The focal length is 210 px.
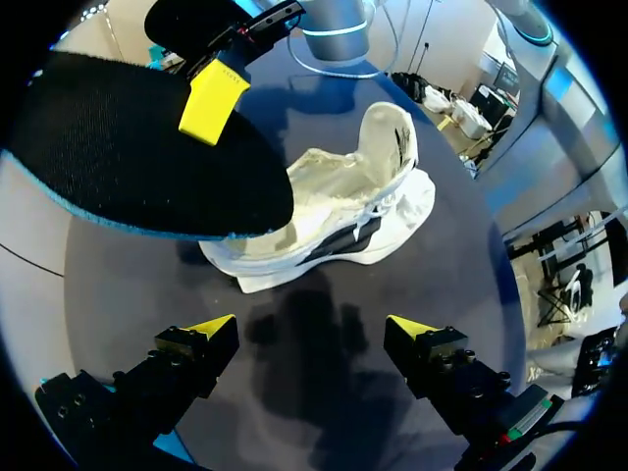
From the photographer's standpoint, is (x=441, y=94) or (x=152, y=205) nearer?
(x=152, y=205)

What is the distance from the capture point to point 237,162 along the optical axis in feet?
0.283

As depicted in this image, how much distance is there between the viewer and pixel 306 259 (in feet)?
0.665

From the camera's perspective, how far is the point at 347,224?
17.3cm

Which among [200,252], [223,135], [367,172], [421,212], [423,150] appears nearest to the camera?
[223,135]

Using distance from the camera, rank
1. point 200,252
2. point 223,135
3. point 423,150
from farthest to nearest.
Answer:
point 423,150 → point 200,252 → point 223,135

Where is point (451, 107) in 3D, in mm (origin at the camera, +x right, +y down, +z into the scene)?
(1526, -1453, 1530)

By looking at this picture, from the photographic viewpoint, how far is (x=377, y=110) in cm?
12.2

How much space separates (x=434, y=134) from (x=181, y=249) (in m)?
0.524

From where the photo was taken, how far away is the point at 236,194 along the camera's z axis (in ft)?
0.265

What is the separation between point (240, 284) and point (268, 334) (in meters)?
0.067

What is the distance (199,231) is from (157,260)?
0.875 ft

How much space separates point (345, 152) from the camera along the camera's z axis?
0.317 meters

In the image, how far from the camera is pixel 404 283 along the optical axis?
24.7 centimetres

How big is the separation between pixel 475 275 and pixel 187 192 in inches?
14.36

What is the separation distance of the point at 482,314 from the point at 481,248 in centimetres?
11.1

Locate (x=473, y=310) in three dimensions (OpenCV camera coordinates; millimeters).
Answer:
(246, 107, 233)

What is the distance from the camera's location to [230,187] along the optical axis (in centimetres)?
7.9

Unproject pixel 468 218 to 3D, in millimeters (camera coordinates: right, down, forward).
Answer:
(272, -38, 285)

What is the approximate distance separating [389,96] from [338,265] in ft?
1.444

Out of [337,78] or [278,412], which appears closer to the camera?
[278,412]

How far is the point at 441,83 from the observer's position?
64.15 inches

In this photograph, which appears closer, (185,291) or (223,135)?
(223,135)
